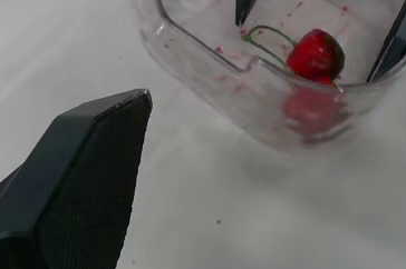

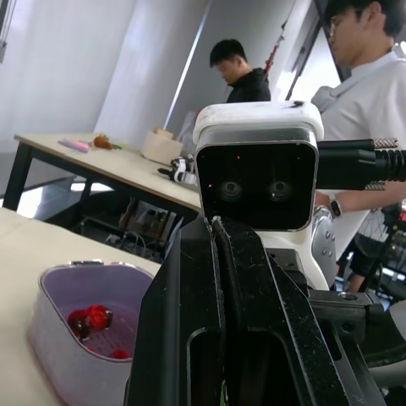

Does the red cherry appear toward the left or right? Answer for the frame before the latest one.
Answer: Right.
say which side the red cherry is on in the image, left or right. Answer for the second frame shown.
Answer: Left.
